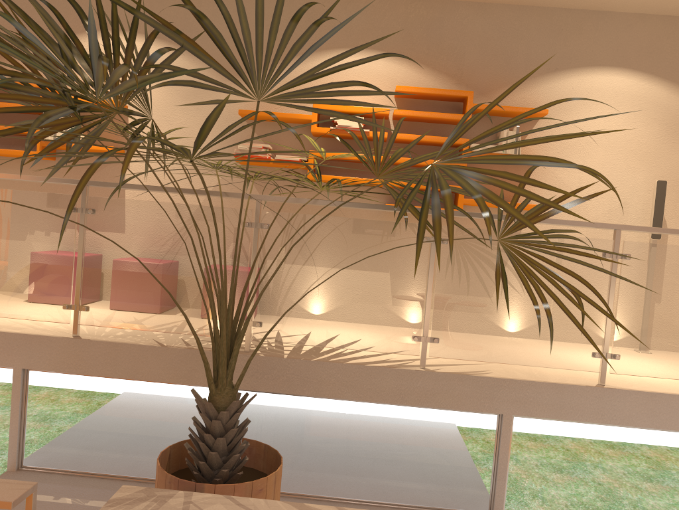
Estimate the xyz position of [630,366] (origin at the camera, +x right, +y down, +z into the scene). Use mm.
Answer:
(1611, 614, 3251)

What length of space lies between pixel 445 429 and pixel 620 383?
41.1 inches

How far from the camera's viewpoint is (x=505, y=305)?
10.7 ft

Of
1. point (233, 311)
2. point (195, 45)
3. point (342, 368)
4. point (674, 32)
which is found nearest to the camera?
point (195, 45)

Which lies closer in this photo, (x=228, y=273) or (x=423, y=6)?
(x=228, y=273)

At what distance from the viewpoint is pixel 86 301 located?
3.36 metres

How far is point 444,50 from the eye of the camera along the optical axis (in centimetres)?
463

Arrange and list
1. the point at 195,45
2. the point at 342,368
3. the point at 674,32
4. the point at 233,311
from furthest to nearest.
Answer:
1. the point at 674,32
2. the point at 342,368
3. the point at 233,311
4. the point at 195,45

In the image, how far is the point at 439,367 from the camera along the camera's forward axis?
133 inches

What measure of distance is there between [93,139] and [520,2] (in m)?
4.11

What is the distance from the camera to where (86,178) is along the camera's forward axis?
115 cm

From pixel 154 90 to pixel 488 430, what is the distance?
11.7 feet

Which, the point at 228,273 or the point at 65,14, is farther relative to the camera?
the point at 65,14

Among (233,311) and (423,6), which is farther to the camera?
(423,6)

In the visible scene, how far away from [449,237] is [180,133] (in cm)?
365

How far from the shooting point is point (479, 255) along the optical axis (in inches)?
128

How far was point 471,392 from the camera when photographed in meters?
3.26

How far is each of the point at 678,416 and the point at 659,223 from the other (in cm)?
177

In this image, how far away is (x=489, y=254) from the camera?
3.26 meters

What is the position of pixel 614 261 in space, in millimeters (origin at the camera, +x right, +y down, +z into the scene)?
(1221, 31, 2612)

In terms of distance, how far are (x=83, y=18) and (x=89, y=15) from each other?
650mm

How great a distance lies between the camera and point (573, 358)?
3.26 m

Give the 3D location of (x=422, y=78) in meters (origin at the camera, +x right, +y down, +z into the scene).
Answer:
(0.66, -1.39, 4.64)
